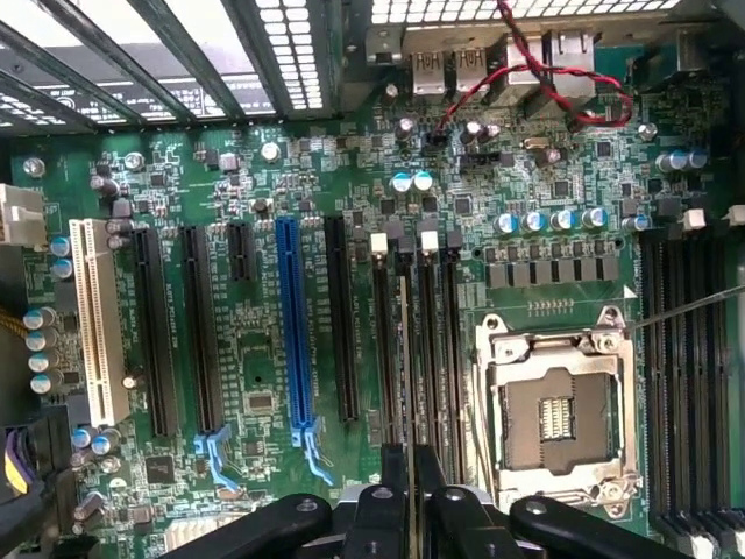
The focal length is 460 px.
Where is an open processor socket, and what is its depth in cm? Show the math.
Position in the image: (565, 408)
Edge pixels: (489, 418), (634, 411)
Span in pixels = sqrt((634 - 489)^2 + (418 - 411)^2) = 145 px
Real span ≈ 7.0 cm
Depth = focal length * real span / span in pixels = 460 * 7.0 / 145 = 22.2 cm
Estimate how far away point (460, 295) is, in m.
0.209
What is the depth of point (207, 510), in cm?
20.8
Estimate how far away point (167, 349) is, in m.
0.200
